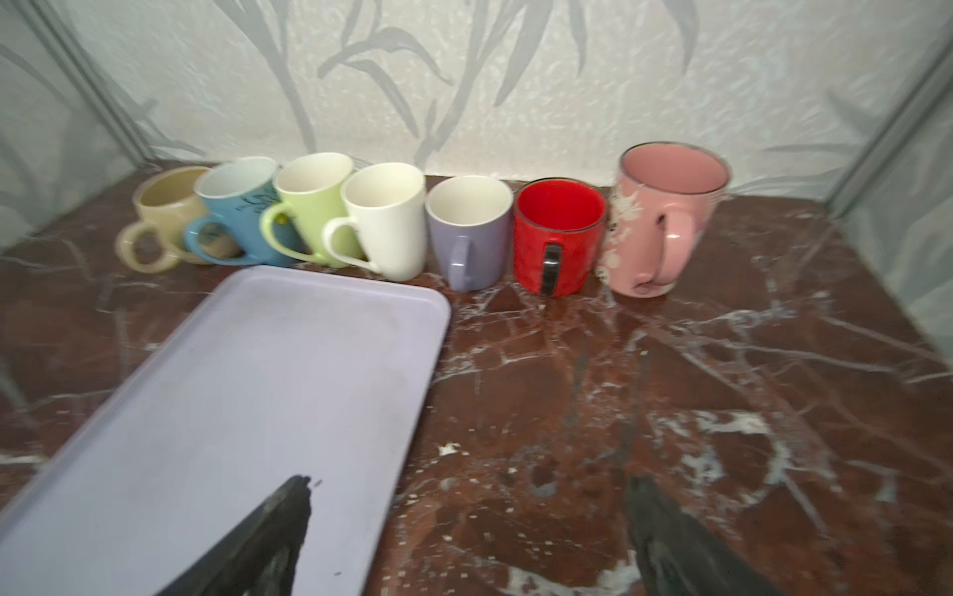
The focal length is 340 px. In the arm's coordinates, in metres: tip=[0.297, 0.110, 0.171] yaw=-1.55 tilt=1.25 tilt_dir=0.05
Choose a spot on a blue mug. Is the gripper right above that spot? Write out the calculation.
Blue mug: pixel (230, 183)
Where the gripper would land: (481, 582)
Offset right in the image: about -0.270 m
Offset up in the image: about 0.331 m
Image right, in the arm's axes = (cos(yaw), sin(yaw)) = (cos(-1.55), sin(-1.55)) = (0.021, -1.000)
Image up, in the arm's axes = (-sin(yaw), cos(yaw)) = (1.000, 0.021)
Move = offset right * image right + offset up * image up = -0.270 * (0.021, -1.000) + 0.331 * (1.000, 0.021) = (0.325, 0.277) m
Target = tip + move = (0.297, 0.110) + (0.325, 0.277) = (0.622, 0.387) m
Length of the move = sqrt(0.325^2 + 0.277^2) = 0.427 m
Lined up (within 0.02 m)? 0.427 >= 0.02, so no
